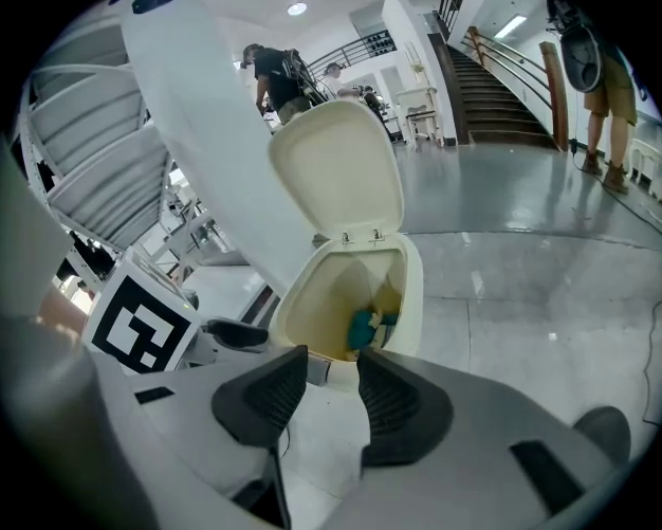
**What depth would a depth sensor at the camera report for the spot at pixel (350, 344)?
(A) 83.9 cm
(B) 43.4 cm**
B

**What depth would a depth sensor at the camera report for the spot at pixel (191, 207)?
(A) 26.7 cm
(B) 42.9 cm**
B

**What depth would a depth sensor at the camera report for the spot at pixel (262, 204)?
(A) 46.8 cm
(B) 76.5 cm**
A

